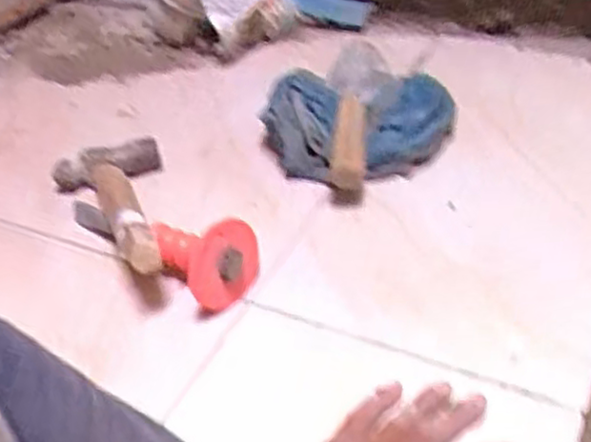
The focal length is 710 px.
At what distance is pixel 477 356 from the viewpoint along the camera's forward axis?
553mm

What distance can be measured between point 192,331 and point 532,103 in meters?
0.514

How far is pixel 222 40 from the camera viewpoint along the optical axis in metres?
0.948

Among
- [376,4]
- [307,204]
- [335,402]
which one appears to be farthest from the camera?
[376,4]

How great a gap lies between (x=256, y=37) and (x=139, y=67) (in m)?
0.181

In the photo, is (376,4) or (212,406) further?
(376,4)

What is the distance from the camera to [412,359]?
1.852 ft

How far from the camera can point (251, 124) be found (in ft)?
2.649

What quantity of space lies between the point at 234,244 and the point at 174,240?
6.5 centimetres

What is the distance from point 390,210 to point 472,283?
4.90 inches

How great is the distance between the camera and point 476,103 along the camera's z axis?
2.894 ft

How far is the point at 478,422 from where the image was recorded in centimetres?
50.6

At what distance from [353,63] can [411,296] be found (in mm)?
369

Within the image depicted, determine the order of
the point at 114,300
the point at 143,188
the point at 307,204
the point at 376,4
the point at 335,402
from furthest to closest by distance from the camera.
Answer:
1. the point at 376,4
2. the point at 143,188
3. the point at 307,204
4. the point at 114,300
5. the point at 335,402

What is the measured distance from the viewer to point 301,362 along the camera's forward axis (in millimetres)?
595

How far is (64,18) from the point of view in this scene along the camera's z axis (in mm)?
1158

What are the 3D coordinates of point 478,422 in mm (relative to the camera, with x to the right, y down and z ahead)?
(130, 144, 506)

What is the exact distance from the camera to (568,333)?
55.8cm

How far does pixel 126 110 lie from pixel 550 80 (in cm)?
54.1

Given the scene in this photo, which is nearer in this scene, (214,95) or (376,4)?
(214,95)

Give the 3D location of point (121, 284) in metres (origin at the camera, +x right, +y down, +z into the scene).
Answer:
(-0.160, 0.058, 0.658)

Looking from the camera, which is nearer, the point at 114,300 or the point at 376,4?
the point at 114,300

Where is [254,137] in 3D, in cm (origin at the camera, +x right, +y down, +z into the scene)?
(-4.6, -9.4, 79.9)
